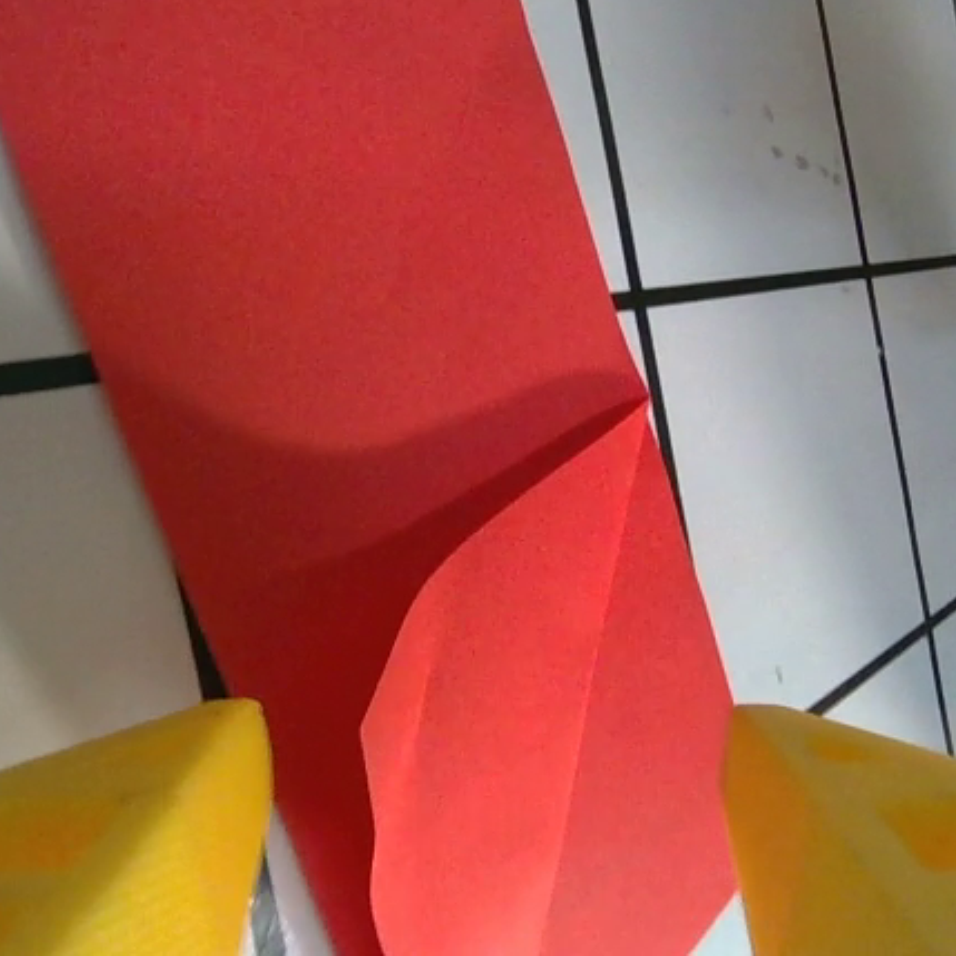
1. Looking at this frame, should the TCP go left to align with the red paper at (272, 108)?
Yes.
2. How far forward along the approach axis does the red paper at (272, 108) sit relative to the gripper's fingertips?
6.6 cm.
